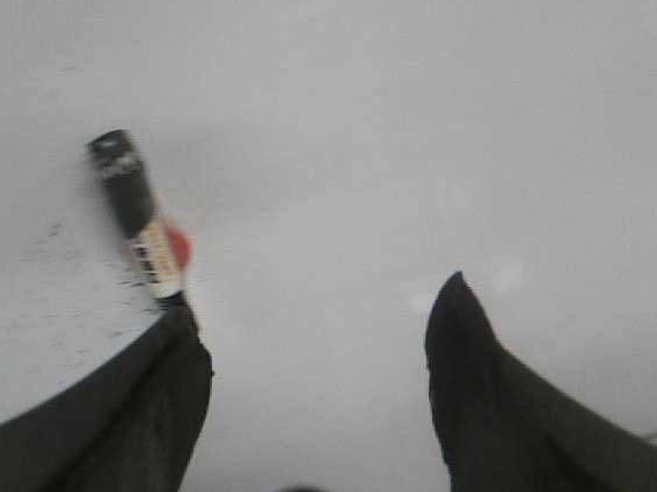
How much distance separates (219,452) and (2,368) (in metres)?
0.138

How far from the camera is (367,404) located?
1.233ft

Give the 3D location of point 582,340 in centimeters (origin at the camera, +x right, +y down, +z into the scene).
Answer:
(16.7, 6.2, 38.5)

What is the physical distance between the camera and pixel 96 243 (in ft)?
0.951

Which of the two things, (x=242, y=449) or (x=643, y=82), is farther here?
(x=242, y=449)

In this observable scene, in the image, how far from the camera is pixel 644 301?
0.377 m

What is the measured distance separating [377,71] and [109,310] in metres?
0.189

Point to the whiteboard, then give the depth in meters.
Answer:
[410, 140], 0.297 meters

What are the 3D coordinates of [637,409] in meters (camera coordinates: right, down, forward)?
(0.225, 0.118, 0.428)

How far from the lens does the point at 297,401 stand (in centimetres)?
36.2

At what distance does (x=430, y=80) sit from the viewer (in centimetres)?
28.4

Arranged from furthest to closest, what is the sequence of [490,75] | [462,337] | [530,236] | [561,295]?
1. [561,295]
2. [530,236]
3. [490,75]
4. [462,337]

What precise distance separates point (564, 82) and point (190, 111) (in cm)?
19.3

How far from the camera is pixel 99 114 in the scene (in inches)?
10.27

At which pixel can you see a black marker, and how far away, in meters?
(137,214), 0.260 meters

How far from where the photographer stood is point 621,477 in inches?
2.58

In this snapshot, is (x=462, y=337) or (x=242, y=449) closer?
(x=462, y=337)

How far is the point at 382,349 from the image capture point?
0.358m

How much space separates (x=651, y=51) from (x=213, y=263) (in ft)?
0.841
